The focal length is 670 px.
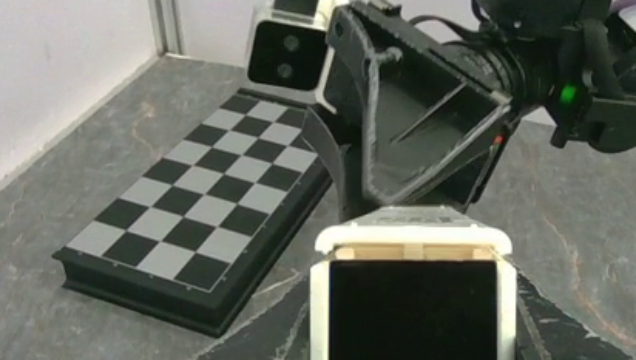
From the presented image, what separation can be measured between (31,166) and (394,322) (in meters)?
0.744

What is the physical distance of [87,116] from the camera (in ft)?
2.796

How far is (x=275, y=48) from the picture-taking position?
0.373 metres

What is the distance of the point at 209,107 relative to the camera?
2.841 ft

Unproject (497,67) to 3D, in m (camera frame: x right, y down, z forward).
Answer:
(0.095, -0.060, 0.343)

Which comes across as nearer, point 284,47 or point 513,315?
point 513,315

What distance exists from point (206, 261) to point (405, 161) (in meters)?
0.360

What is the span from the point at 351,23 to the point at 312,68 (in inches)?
2.57

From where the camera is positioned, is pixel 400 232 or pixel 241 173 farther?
pixel 241 173

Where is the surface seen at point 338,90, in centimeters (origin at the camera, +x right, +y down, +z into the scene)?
(1.2, -4.7, 35.5)

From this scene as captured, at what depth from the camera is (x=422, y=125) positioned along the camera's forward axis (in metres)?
0.289

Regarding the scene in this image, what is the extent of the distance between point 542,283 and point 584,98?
29.3 centimetres

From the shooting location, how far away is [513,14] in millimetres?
348

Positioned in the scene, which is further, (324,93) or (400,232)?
(324,93)

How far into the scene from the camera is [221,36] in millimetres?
988

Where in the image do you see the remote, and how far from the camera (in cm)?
(411, 249), 10.4 cm

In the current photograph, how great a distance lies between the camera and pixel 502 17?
13.89 inches

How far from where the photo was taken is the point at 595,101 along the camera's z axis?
361 millimetres
